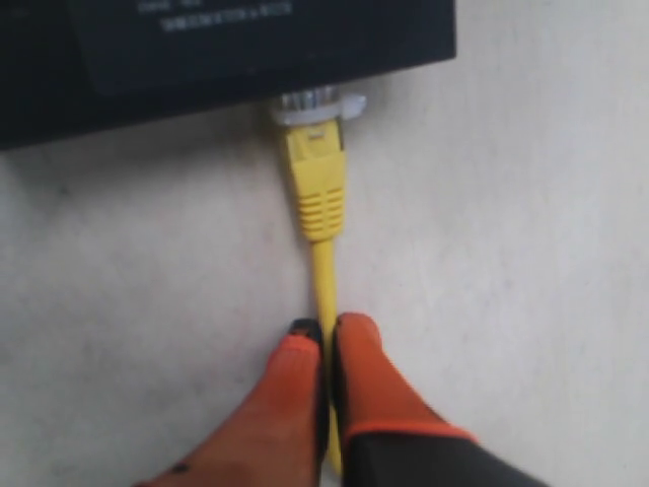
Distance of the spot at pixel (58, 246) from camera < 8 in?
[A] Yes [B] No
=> [A] Yes
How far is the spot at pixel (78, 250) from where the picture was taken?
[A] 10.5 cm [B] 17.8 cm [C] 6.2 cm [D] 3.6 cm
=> [A] 10.5 cm
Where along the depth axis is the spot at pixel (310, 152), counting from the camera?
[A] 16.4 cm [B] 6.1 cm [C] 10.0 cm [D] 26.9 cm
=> [C] 10.0 cm
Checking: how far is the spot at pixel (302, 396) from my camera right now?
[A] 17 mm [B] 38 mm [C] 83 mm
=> [C] 83 mm
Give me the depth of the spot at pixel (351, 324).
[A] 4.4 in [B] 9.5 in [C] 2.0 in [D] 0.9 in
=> [A] 4.4 in
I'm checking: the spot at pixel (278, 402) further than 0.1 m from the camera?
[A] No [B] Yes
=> [A] No
